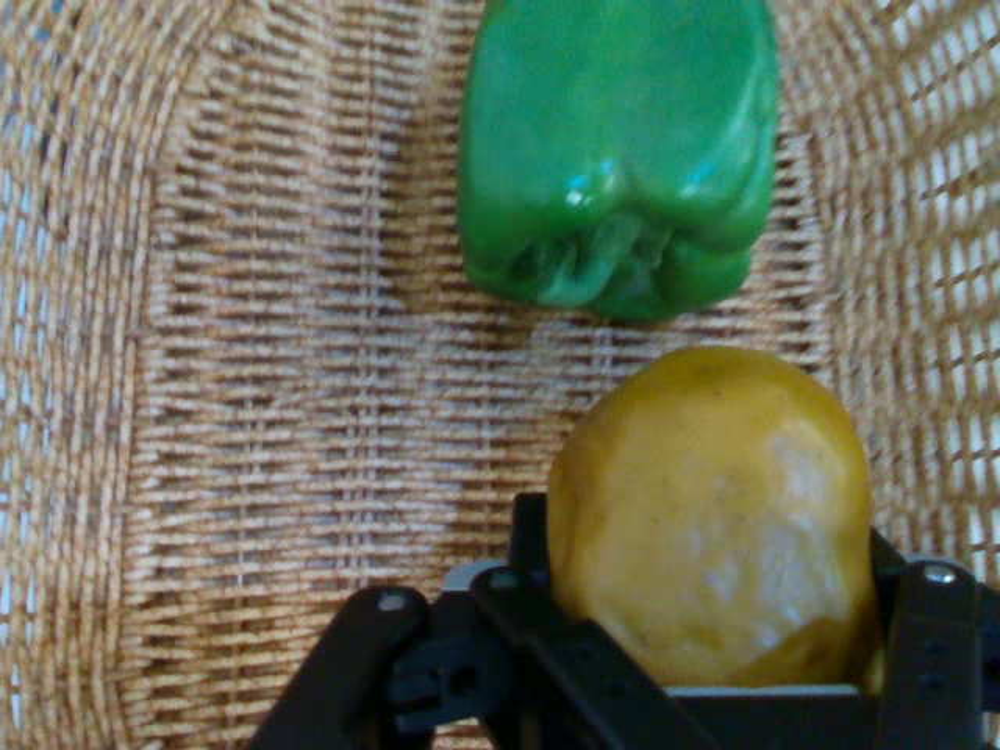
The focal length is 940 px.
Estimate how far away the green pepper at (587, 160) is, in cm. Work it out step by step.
Physical size ≈ 6.2 cm
Edge pixels: (458, 160), (774, 160)
Size in the image = 774 - 458 = 316 px
Distance from the camera = focal length × physical size / size in the image = 940 × 6.2 / 316 = 18.4 cm
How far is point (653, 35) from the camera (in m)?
0.188
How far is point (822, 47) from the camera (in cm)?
25.8
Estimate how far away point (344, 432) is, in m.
0.232
